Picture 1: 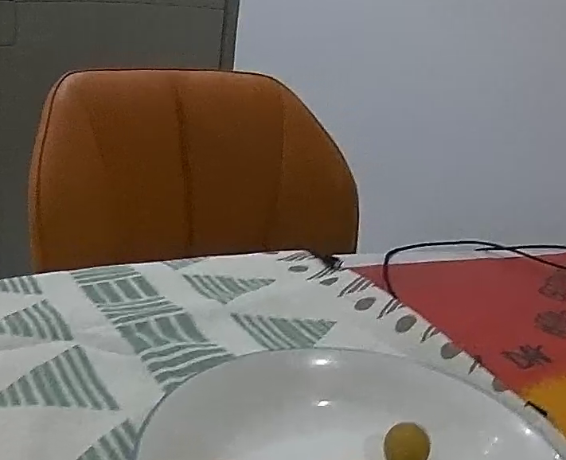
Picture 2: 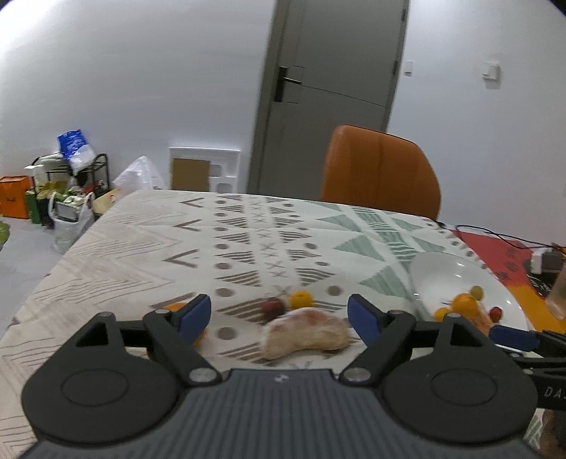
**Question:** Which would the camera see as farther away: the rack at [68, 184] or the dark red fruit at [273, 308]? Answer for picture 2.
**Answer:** the rack

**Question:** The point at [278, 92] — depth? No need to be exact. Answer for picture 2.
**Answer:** about 1475 millimeters

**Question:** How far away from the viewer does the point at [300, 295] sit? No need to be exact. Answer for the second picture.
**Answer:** about 266 millimeters

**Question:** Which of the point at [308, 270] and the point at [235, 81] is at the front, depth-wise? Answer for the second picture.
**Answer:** the point at [308, 270]

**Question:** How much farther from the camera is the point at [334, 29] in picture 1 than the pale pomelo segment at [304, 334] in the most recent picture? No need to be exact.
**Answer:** 1163 millimeters

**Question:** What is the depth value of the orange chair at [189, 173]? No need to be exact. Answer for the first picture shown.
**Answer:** about 822 millimeters

